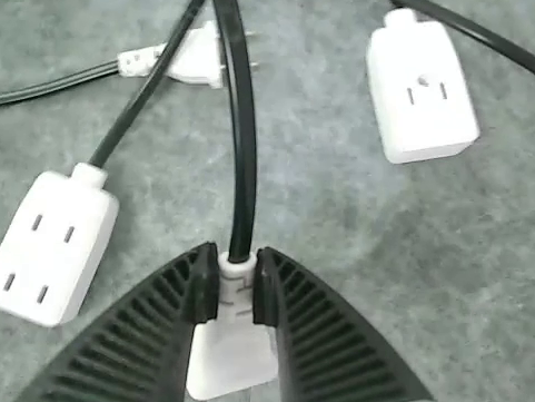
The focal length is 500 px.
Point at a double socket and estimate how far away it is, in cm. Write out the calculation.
Pixel: (50, 247)
Edges: (21, 318), (88, 165)
Apparent size = sqrt((88 - 21)**2 + (318 - 165)**2) = 167 px
True size ~ 5.7 cm
Distance = focal length * true size / apparent size = 500 * 5.7 / 167 = 17.1 cm
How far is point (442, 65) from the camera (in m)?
0.18
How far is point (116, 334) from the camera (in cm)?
9.6
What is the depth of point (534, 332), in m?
0.19
